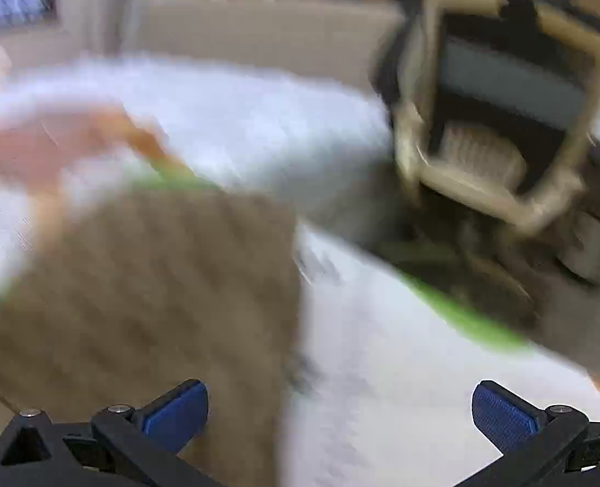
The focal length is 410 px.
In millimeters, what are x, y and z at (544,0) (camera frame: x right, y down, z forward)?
(492, -542, 634)

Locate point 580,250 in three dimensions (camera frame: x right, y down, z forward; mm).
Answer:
(1182, -1, 1430)

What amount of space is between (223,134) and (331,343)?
1.787 ft

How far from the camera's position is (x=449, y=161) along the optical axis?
0.97m

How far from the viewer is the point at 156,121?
75.9 centimetres

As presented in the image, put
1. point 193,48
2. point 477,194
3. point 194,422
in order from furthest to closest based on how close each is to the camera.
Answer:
point 193,48 → point 477,194 → point 194,422

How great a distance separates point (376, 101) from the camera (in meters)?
1.26

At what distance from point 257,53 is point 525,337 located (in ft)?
4.57

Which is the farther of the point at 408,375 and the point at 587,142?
the point at 587,142

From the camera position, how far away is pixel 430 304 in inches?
11.90

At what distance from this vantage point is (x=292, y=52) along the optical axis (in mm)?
1381

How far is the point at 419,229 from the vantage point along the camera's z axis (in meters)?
1.40

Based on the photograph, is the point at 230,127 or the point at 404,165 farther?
the point at 404,165

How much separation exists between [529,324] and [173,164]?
1173 millimetres

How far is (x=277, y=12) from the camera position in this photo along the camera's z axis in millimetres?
1354

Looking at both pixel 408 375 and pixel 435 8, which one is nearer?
pixel 408 375

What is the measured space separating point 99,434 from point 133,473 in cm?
1.8

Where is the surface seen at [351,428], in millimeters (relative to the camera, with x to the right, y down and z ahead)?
(27, 102, 206)

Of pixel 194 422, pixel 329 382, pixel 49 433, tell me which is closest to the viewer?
pixel 49 433

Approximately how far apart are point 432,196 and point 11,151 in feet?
3.08

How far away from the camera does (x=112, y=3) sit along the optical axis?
1.87m

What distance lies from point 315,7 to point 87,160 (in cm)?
111.3

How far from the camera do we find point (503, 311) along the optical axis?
47.17 inches
